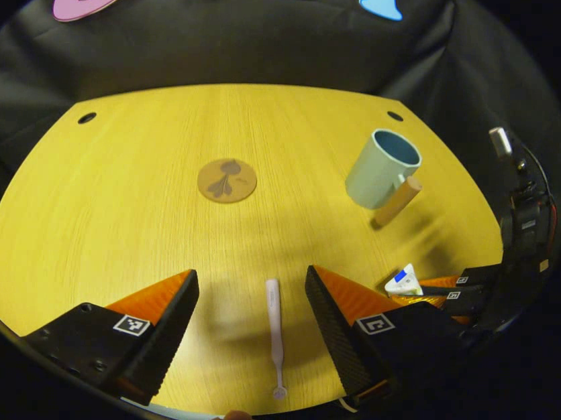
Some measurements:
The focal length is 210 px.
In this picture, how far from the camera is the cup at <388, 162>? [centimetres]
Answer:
approximately 23.2 cm
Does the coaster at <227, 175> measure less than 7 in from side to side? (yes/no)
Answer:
yes
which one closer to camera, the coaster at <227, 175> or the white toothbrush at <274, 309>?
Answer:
the white toothbrush
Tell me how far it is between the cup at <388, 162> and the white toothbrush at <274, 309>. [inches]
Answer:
approximately 9.4 in
